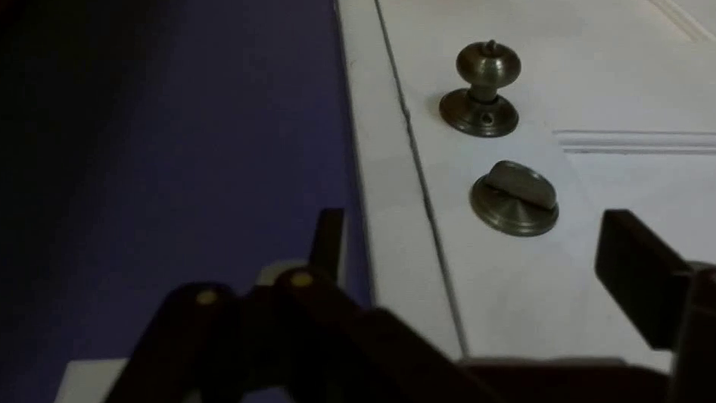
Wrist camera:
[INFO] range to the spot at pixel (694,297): 11.4 cm
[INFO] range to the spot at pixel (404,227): 35.9 cm
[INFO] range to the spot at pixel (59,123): 40.8 cm
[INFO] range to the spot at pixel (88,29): 50.7 cm
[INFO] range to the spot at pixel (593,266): 35.6 cm
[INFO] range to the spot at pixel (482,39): 57.4 cm
